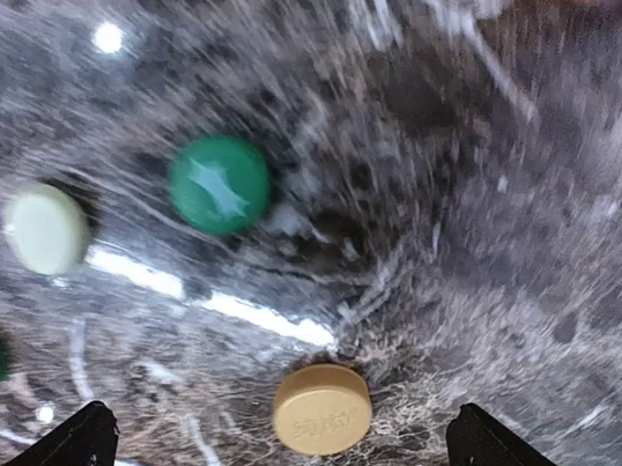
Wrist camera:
From the camera's view, a person staring at the green cap seen at (220, 180) hears 'look at the tan cap seen at (323, 404)'. Which way do they turn, left or right? Right
If this picture were rotated 90 degrees counterclockwise, which of the tan cap seen at (323, 404) or the green cap seen at (220, 180) would be further left? The green cap
Copying the photo's arrangement of the tan cap seen at (323, 404) and the green cap seen at (220, 180) onto a shelf, which side would the green cap seen at (220, 180) occupy, right or left? Left
Viewed upside down, would the green cap seen at (220, 180) look lower in the photo than the tan cap seen at (323, 404)? Yes
